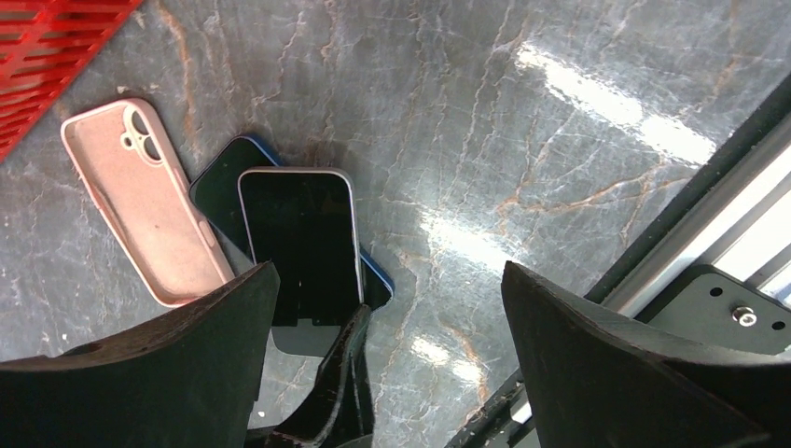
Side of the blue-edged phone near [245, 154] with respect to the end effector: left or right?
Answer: The lateral correction needed for the blue-edged phone near [245, 154] is to the left.
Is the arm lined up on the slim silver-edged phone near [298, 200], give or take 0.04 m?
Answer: Nope
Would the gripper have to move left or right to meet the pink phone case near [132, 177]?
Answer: With the gripper as reference, the pink phone case near [132, 177] sits to the left.
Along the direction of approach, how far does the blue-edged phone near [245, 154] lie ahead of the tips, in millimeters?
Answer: Along where the gripper points, the separation between its tips and the blue-edged phone near [245, 154] is 110 mm.
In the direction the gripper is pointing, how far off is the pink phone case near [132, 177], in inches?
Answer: In the pointing direction, the distance still to close between the jaws and the pink phone case near [132, 177] is 4.8 in.
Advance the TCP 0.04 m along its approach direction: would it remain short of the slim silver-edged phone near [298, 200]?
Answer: Yep
